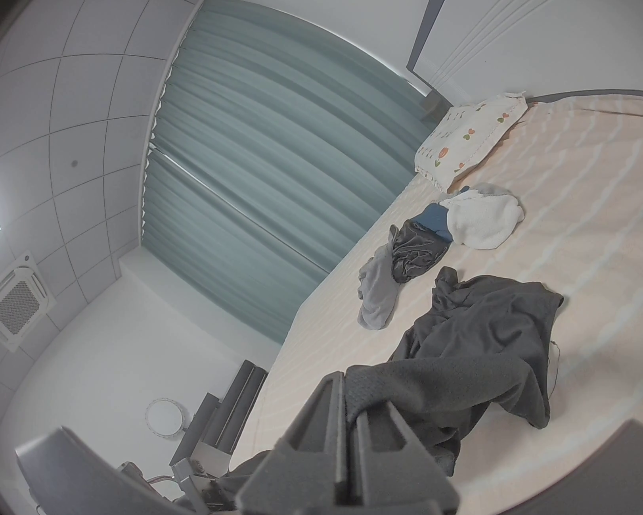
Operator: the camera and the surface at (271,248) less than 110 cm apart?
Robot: No.
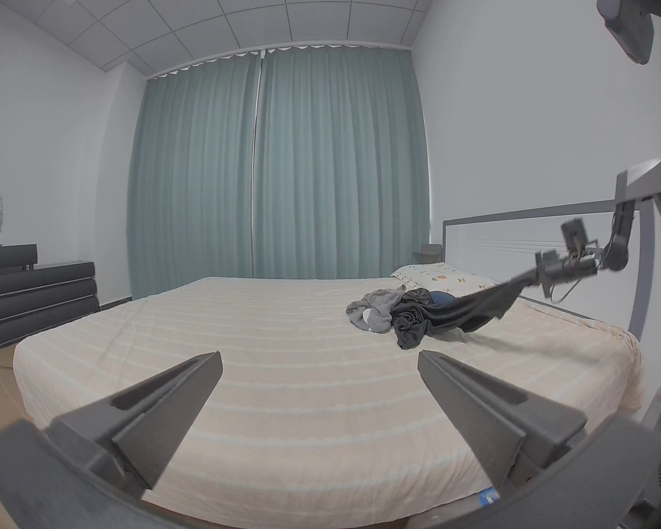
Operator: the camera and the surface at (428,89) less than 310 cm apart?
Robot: Yes.
